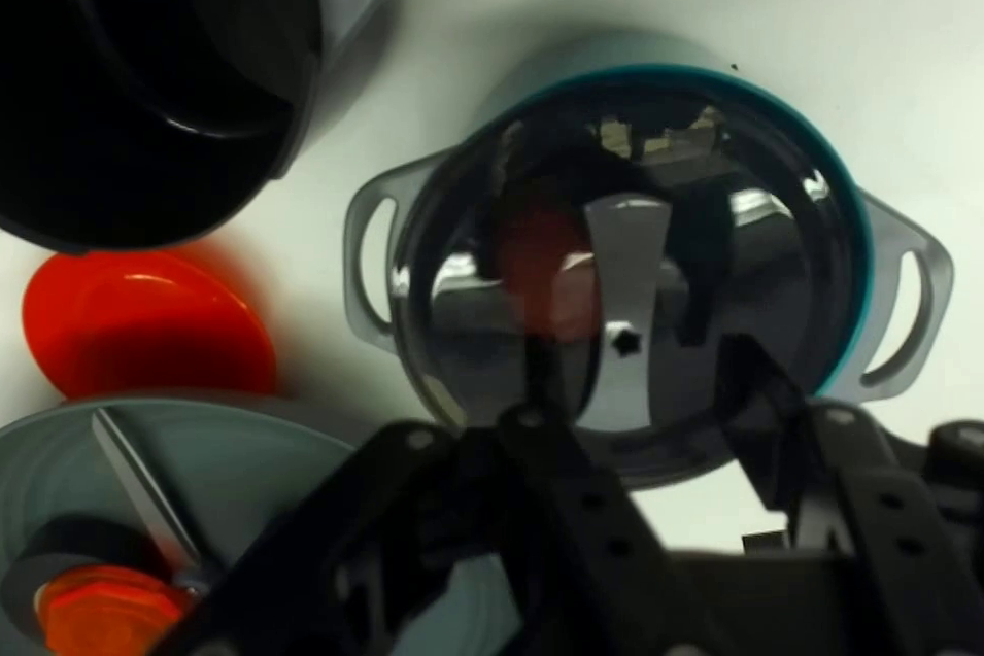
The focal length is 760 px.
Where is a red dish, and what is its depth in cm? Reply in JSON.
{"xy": [140, 328], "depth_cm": 28.3}
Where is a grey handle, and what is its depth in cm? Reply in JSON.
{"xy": [626, 317], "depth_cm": 17.5}
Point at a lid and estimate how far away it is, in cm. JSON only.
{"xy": [758, 276], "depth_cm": 17.4}
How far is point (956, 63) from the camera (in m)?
0.231
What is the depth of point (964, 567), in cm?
8.7
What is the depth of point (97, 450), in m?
0.296
